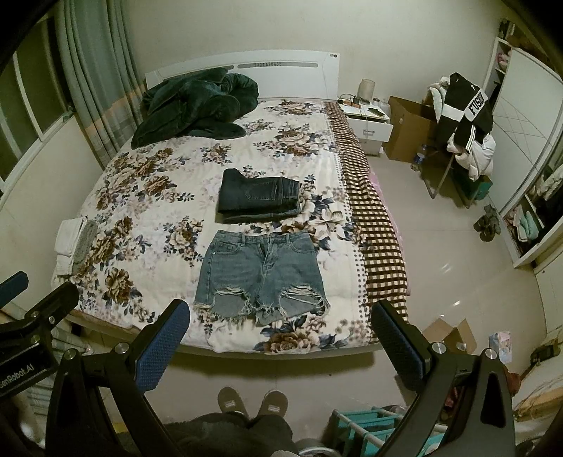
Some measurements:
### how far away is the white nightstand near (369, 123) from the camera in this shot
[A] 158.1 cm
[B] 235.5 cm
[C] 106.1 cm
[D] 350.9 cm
A

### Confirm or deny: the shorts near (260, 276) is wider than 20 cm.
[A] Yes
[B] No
A

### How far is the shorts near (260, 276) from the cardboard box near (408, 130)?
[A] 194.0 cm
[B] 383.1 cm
A

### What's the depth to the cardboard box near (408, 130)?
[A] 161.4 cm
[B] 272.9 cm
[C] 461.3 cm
A

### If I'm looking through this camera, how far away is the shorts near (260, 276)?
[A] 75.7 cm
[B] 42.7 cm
A

